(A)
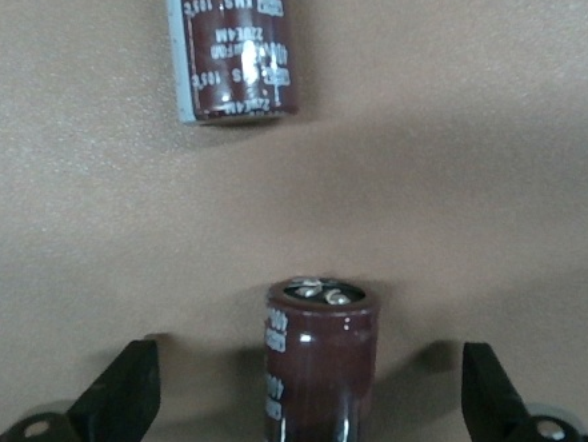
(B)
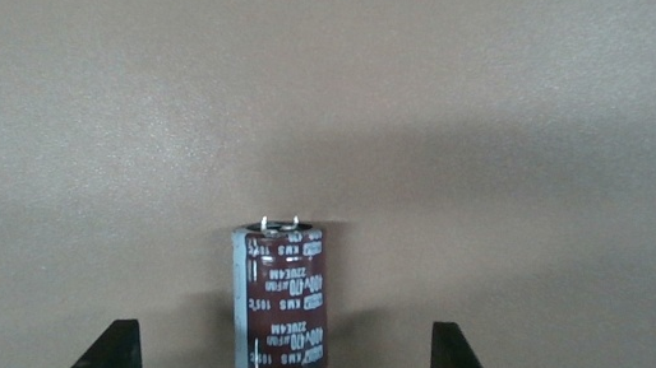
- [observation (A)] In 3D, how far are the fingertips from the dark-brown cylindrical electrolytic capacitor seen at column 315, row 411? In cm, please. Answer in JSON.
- {"value_cm": 4}
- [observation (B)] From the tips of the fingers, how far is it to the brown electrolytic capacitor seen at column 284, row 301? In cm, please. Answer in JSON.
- {"value_cm": 3}
